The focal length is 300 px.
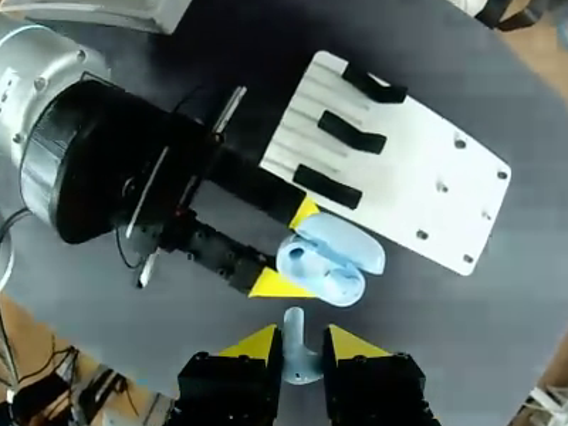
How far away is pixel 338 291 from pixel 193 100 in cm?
26.5

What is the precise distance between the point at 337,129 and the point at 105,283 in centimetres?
33.1

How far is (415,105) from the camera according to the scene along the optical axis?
309 millimetres

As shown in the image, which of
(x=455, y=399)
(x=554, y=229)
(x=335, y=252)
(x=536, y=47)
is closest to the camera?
(x=335, y=252)

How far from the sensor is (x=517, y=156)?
0.32 m

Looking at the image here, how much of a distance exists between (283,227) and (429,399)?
1.173 feet

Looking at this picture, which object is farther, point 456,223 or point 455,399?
point 455,399

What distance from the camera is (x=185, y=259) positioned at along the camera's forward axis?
1.078 ft

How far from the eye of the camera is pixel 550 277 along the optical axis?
0.35m

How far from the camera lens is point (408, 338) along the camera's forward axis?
34.6cm

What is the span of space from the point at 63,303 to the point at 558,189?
77.3cm

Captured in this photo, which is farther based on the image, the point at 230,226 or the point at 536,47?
the point at 536,47

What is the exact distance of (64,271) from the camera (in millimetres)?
324

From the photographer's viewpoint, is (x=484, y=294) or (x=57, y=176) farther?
(x=484, y=294)

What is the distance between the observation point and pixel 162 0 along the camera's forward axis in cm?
22.7

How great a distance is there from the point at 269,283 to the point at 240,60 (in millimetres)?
258

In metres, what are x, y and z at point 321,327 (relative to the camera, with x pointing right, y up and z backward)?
(0.043, -0.137, -0.341)

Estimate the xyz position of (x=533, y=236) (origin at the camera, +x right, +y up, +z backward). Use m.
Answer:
(0.373, -0.033, -0.338)

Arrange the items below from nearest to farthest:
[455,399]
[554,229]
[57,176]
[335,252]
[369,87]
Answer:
[57,176] → [335,252] → [369,87] → [554,229] → [455,399]

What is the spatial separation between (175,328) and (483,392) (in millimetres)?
510

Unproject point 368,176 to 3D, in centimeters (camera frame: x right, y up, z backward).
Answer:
(9.1, 4.0, -31.6)

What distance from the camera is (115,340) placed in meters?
0.34

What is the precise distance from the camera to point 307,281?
0.495 ft
